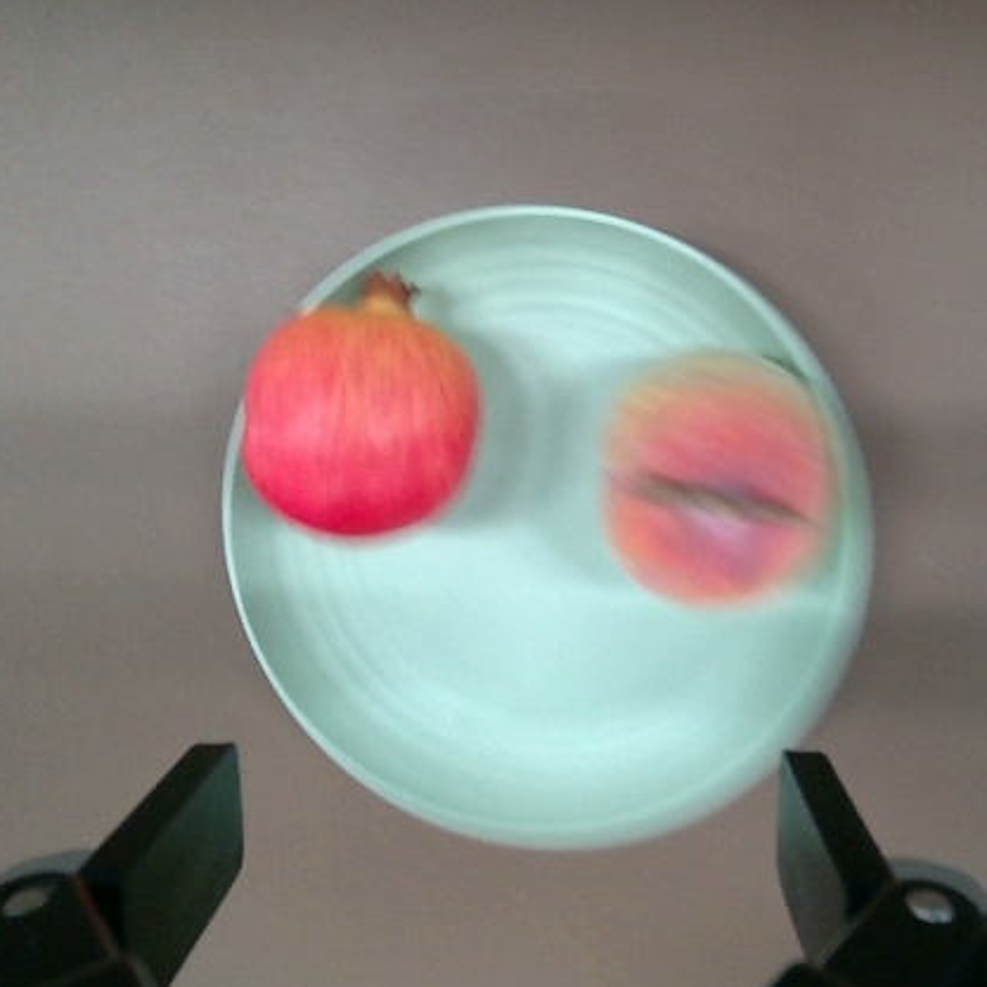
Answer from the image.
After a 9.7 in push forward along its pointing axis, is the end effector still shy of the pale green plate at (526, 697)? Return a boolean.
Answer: false
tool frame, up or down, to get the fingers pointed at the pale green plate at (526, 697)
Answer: down
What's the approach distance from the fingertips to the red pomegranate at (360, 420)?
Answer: 122 mm
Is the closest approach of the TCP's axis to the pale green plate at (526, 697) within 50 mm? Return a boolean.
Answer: false
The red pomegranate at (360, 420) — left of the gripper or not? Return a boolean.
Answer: true
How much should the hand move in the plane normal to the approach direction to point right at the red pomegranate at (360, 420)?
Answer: left 54 mm, up 51 mm
